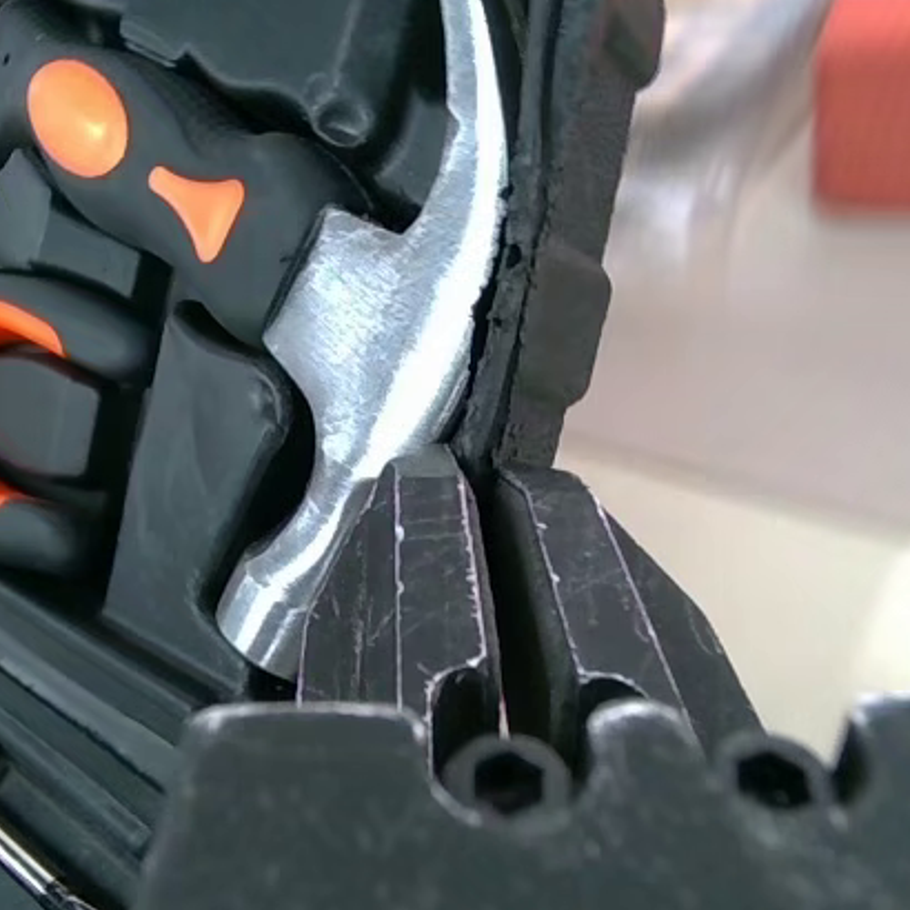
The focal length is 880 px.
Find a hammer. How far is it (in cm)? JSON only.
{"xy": [358, 305], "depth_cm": 11.2}
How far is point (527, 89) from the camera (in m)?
0.100
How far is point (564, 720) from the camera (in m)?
0.064
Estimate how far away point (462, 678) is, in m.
0.063
